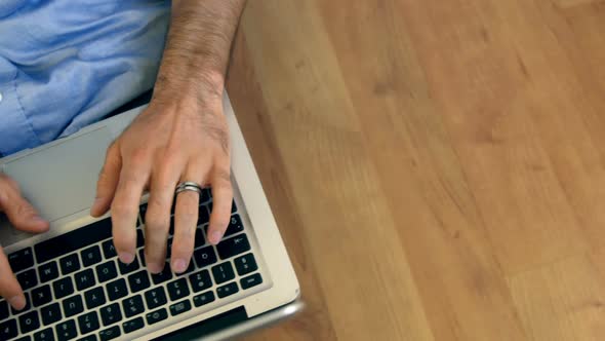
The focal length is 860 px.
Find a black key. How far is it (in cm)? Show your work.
Pixel: (73, 240)
Opposite edges: (36, 255), (111, 225)
Apparent size = √((111 − 36)² + (255 − 225)²) = 81 px
Actual size ≈ 6.8 cm
Depth = focal length × actual size / apparent size = 860 × 6.8 / 81 = 72.2 cm
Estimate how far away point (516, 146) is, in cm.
91.2
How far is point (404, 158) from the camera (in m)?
0.91
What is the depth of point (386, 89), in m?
0.94
